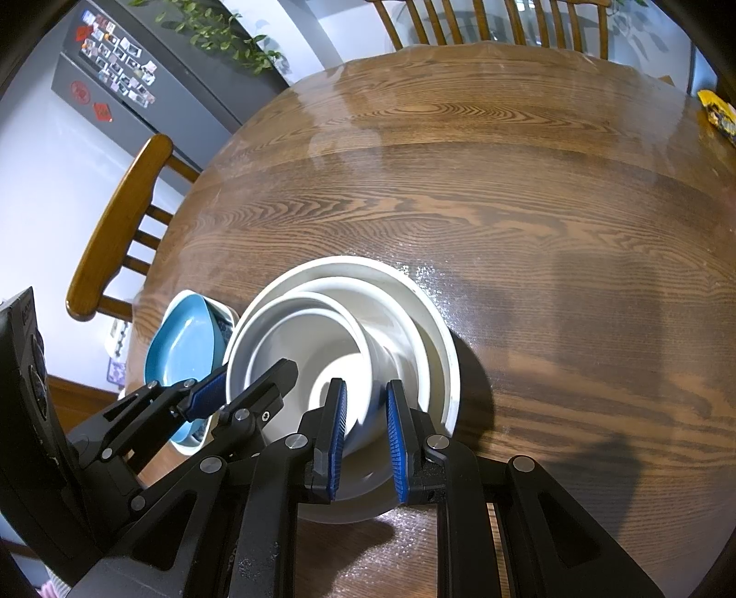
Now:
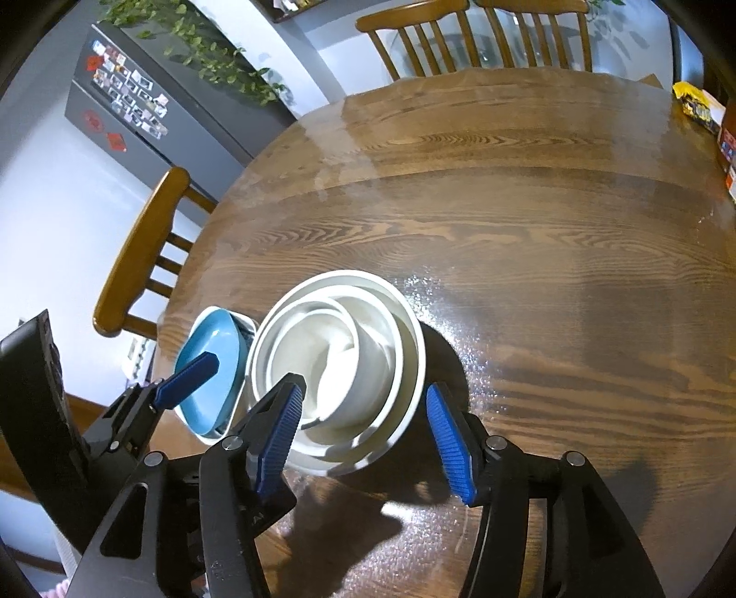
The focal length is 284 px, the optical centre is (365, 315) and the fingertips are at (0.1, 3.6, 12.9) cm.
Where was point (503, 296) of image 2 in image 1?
[538, 298]
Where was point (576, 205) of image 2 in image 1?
[613, 200]
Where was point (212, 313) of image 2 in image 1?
[186, 298]
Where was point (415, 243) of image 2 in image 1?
[431, 224]
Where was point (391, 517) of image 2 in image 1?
[384, 523]
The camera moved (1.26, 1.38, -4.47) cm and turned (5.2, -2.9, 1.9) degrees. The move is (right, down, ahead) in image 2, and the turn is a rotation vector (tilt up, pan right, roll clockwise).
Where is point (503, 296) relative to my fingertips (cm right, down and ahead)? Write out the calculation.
Match in image 1: (538, 298)
Lens distortion: too large to triangulate
Depth by eye ≈ 19.5 cm
Right of the camera ≈ 10.4 cm
Down from the camera ≈ -1.4 cm
Offset = (right, down, depth) - fingertips = (10.4, -1.4, 19.5) - (0.1, 3.6, 12.9) = (10.3, -5.0, 6.6) cm
Between the fingers? no
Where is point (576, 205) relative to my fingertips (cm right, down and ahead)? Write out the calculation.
Match in image 1: (613, 200)
Lens distortion: too large to triangulate
Depth by eye ≈ 18.9 cm
Right of the camera ≈ 18.9 cm
Down from the camera ≈ -9.9 cm
Offset = (right, down, depth) - fingertips = (18.9, -9.9, 18.9) - (0.1, 3.6, 12.9) = (18.8, -13.5, 6.0) cm
Between the fingers? no
